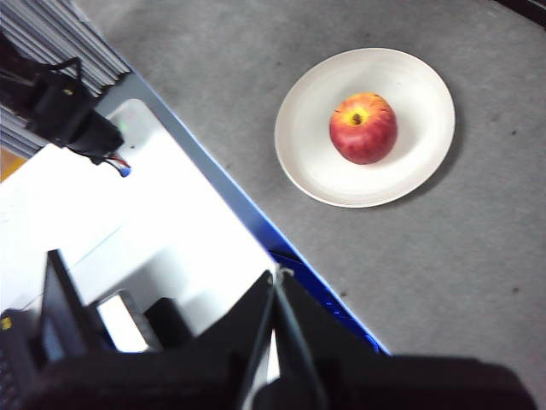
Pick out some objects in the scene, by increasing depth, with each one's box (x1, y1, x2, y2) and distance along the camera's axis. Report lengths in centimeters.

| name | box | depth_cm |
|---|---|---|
| red apple | [329, 92, 397, 164] | 38.9 |
| white plate | [275, 49, 455, 208] | 44.0 |

